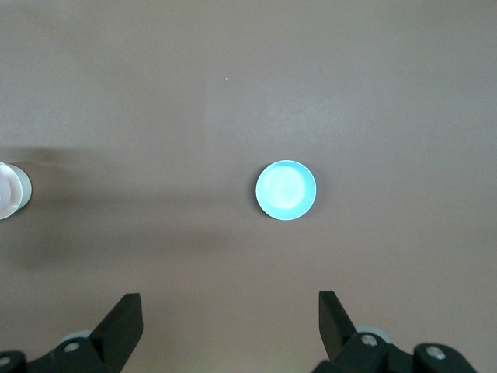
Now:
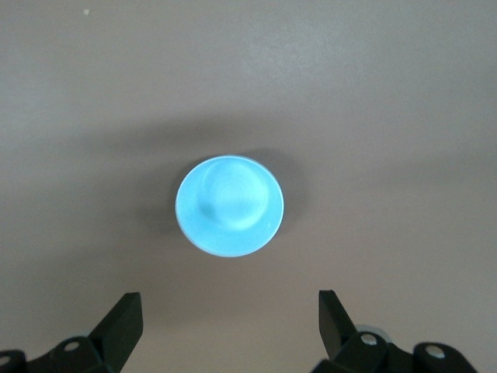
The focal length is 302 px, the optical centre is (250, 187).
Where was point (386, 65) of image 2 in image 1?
[378, 128]
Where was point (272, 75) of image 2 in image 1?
[317, 124]
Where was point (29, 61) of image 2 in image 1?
[190, 98]
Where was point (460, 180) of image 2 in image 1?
[417, 199]
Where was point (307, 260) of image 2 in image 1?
[322, 238]
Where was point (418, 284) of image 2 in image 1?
[391, 266]
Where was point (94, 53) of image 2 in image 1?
[225, 99]
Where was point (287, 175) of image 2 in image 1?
[317, 181]
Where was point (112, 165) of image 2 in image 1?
[218, 160]
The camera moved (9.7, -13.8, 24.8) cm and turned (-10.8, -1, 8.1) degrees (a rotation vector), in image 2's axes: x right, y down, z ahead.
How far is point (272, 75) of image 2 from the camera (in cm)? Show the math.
In image 1: (317, 124)
Lens distortion: small
Corrected for the turn = (317, 124) rotated by (10.8, 1, -8.1) degrees = (313, 51)
Parallax in x = 313 - 272 = 41 px
Pixels from centre = 313 - 250 = 63 px
Depth = (focal length * move right - pixels from centre * move ahead) / parallax = (302 * 9.7 - 63 * 24.8) / 41 = (2929.4 - 1562.4) / 41 = 1367 / 41 = 33.3 cm
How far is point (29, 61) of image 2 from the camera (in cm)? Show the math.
In image 1: (190, 98)
Lens distortion: small
Corrected for the turn = (190, 98) rotated by (10.8, 1, -8.1) degrees = (174, 42)
Parallax in x = 174 - 29 = 145 px
Pixels from centre = 174 - 250 = -76 px
Depth = (focal length * move right - pixels from centre * move ahead) / parallax = (302 * 9.7 - (-76) * 24.8) / 145 = (2929.4 - (-1884.8)) / 145 = 4814.2 / 145 = 33.2 cm
